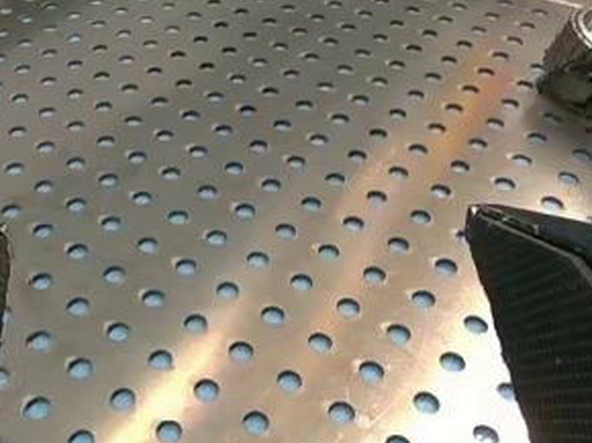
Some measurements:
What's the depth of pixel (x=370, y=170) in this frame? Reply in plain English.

The camera sees pixel (x=370, y=170) at a depth of 26.7cm.

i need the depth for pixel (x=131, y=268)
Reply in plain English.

The depth of pixel (x=131, y=268) is 22.8cm.

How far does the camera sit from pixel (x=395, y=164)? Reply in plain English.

In camera coordinates, pixel (x=395, y=164) has a depth of 27.1cm.

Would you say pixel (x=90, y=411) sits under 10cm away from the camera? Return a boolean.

false

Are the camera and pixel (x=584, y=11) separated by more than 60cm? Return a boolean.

false

